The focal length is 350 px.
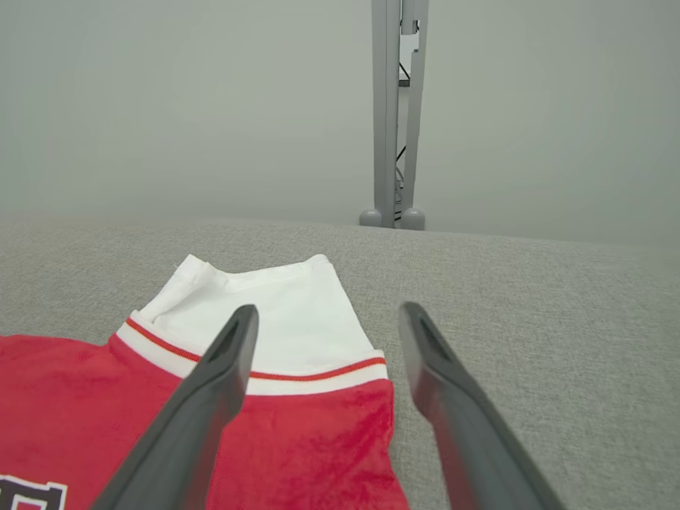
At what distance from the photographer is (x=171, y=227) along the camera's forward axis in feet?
1.163

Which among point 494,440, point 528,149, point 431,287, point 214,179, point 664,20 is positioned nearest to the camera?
point 494,440

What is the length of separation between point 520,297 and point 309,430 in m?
0.165

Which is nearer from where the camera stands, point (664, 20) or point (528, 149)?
point (664, 20)

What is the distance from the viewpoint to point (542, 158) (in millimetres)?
521

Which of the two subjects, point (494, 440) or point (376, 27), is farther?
point (376, 27)

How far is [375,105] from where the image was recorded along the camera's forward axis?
532mm

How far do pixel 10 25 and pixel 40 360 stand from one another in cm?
68.2

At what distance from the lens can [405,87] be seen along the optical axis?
520mm

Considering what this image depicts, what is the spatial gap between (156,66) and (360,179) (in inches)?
14.56

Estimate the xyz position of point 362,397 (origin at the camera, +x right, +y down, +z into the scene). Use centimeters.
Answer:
(1.1, 6.8, 16.3)

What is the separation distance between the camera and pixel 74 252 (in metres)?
0.318

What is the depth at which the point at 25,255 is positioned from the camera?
1.054 feet

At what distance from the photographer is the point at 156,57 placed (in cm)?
54.9

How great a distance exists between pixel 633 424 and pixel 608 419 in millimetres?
11

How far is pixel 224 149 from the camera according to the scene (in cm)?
61.5

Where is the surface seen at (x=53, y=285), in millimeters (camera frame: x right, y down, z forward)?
(-232, 24, 267)
